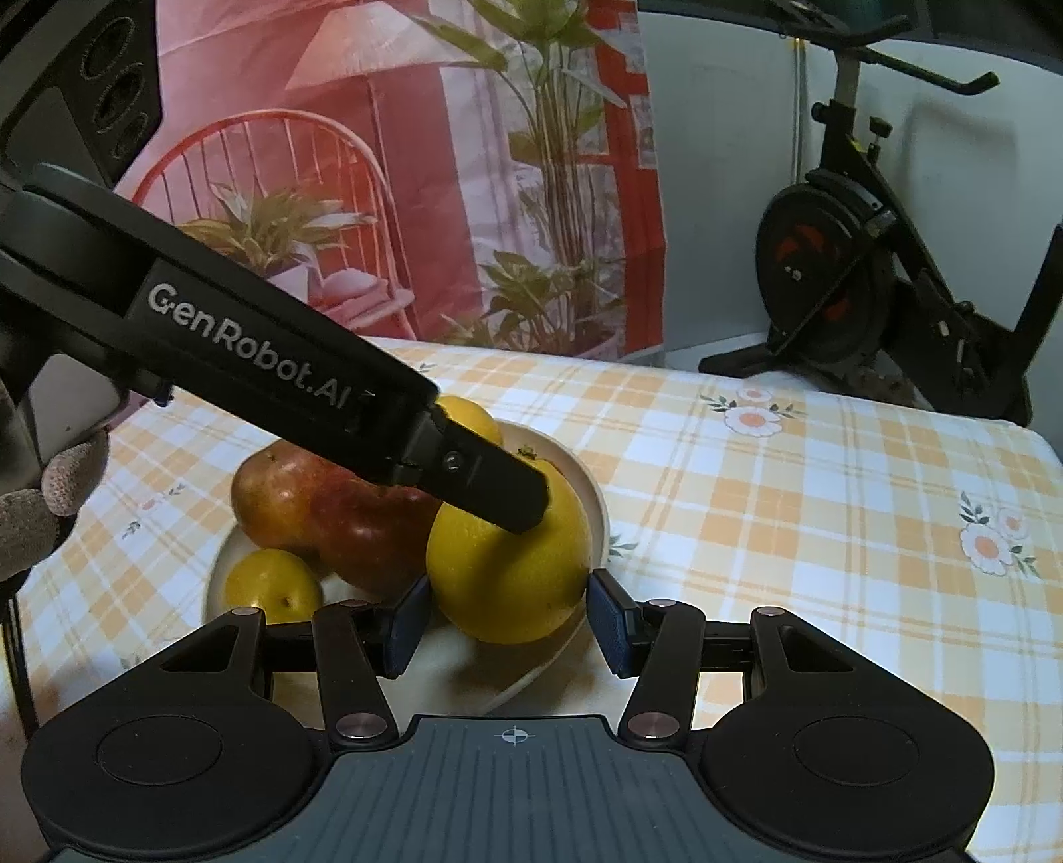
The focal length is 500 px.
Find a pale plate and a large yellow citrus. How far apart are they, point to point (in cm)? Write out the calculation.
Pale plate: at (456, 675), depth ≈ 18.3 cm
Large yellow citrus: at (507, 588), depth ≈ 12.6 cm
Offset in the image plane ≈ 5.5 cm
Depth offset = 18.3 - 12.6 = 5.7 cm
Total distance = √(offset in the image plane² + depth offset²) = √(5.5² + 5.7²) = 7.9 cm
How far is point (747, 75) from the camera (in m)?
0.922
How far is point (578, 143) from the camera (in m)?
0.703
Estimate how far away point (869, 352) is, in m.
0.901
